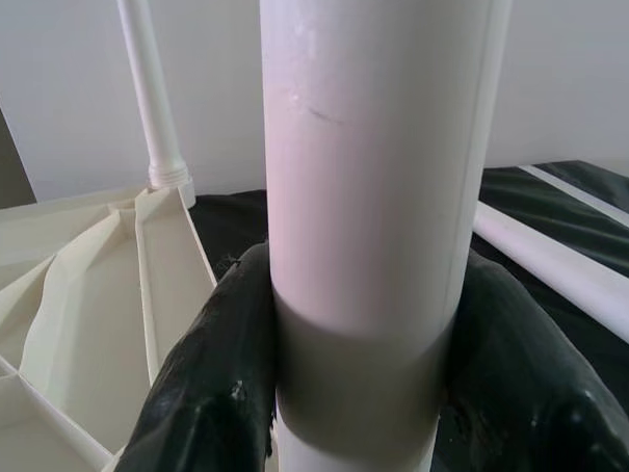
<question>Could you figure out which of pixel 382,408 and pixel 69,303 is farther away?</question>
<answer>Pixel 69,303.</answer>
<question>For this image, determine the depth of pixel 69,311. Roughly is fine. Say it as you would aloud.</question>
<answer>Thirty-four centimetres.</answer>
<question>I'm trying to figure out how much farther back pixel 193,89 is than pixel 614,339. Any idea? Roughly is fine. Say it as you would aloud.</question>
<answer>Twenty-five centimetres.</answer>
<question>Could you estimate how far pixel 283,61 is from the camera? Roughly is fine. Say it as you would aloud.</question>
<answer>Six centimetres.</answer>
